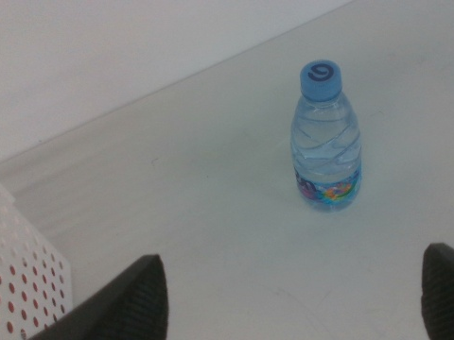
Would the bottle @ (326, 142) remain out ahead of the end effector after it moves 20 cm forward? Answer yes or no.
yes
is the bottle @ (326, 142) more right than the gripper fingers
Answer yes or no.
yes
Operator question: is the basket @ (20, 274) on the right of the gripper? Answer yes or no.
no
